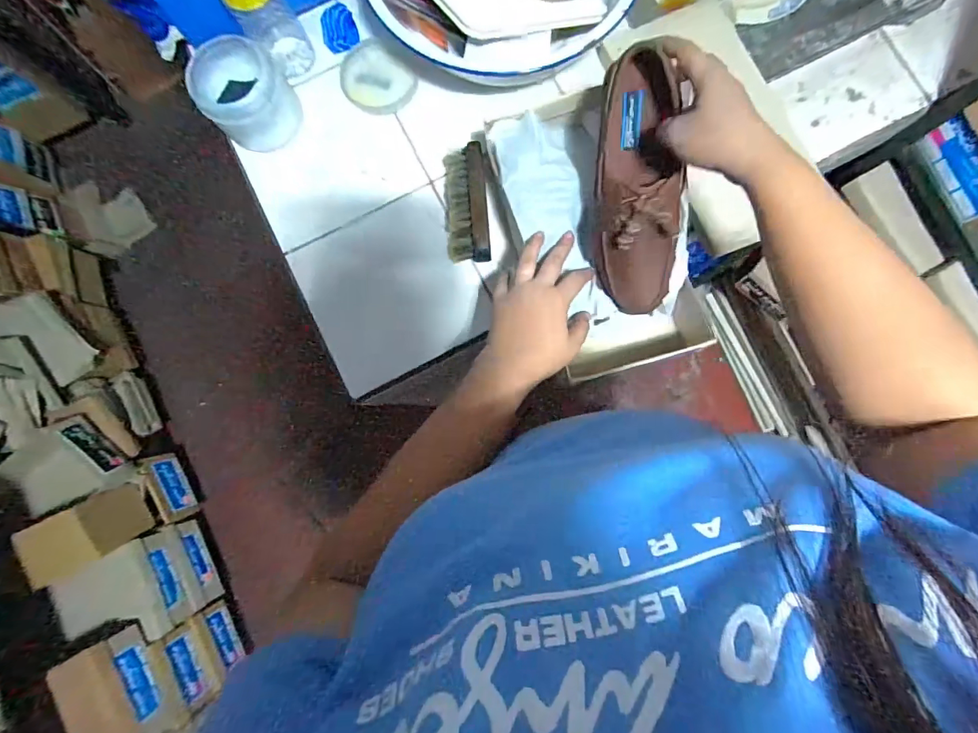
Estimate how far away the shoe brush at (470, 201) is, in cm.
53.7
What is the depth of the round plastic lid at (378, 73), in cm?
58.1
